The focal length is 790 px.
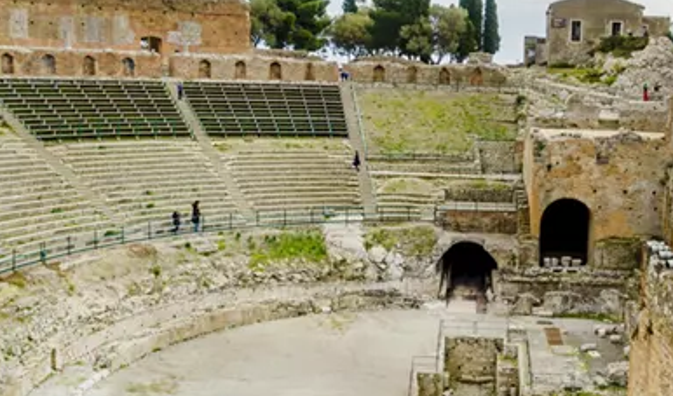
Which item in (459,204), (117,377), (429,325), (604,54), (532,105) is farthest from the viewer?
(604,54)

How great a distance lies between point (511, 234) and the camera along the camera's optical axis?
2284 cm

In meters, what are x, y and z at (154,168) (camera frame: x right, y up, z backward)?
(-5.41, 0.93, -25.65)

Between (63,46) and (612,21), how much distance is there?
2738 centimetres

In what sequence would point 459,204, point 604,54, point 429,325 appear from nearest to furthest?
point 429,325, point 459,204, point 604,54

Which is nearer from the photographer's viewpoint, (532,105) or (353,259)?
(353,259)

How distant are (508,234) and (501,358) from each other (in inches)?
247

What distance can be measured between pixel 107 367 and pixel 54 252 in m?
3.94

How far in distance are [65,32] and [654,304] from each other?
33.9 m

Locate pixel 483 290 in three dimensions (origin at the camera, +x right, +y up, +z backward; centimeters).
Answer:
(434, -274, -2322)

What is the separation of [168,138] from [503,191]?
1141 cm

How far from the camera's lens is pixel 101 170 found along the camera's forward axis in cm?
2476

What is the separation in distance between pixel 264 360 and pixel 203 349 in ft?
4.76

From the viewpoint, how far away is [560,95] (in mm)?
32998

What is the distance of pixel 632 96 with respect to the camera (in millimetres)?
31248

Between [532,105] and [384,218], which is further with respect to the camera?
[532,105]

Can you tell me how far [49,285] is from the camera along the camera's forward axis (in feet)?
59.8

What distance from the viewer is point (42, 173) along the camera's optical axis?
23572 millimetres

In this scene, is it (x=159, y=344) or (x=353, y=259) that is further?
(x=353, y=259)

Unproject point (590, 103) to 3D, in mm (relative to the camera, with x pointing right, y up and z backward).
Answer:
(9010, 3360, -27257)

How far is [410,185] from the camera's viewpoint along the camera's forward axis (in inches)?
1034

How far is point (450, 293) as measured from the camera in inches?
901

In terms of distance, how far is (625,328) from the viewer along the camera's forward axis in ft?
59.6
